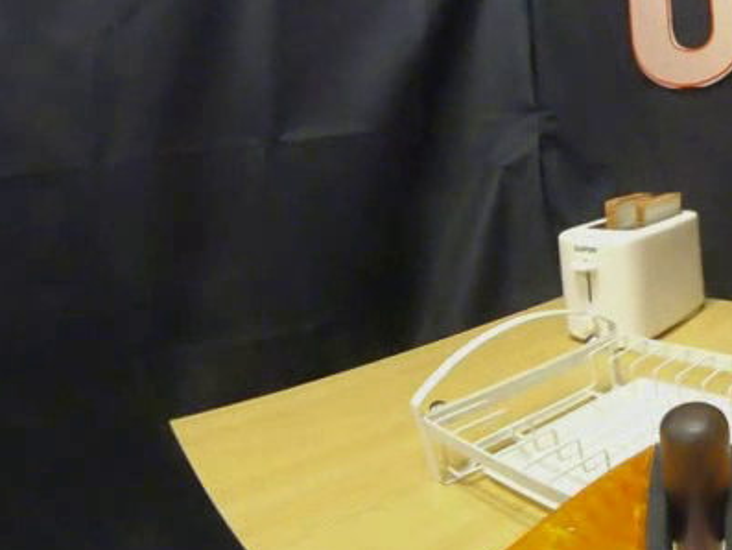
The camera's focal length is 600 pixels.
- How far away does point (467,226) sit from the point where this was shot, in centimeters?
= 113.3
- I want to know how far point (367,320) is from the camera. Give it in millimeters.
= 1128
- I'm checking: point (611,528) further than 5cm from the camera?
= Yes
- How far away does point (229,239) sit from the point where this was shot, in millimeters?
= 1040
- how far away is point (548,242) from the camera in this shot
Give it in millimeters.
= 1153
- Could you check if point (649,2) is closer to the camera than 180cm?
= Yes
